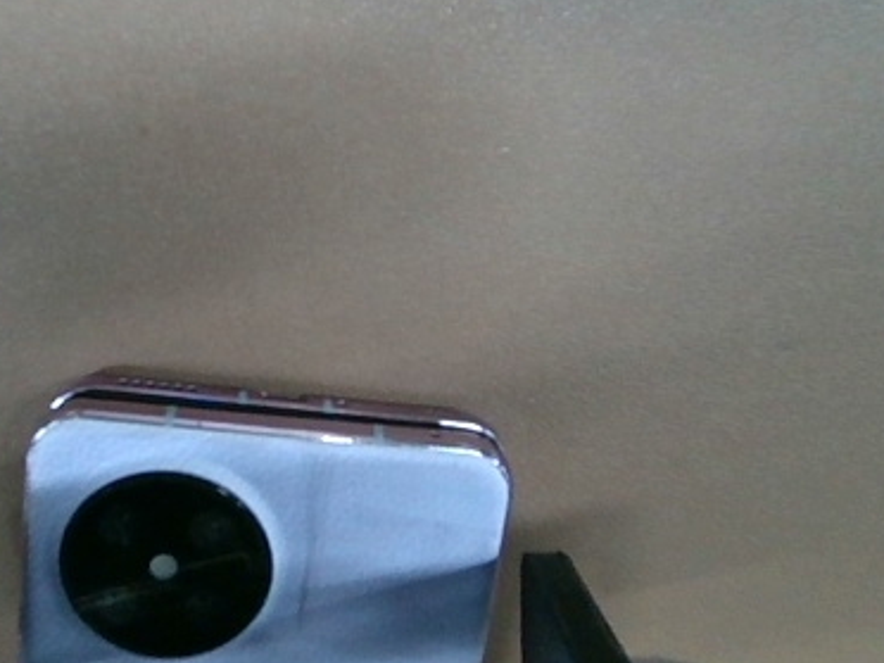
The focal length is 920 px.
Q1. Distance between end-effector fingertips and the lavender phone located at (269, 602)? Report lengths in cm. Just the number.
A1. 2.4

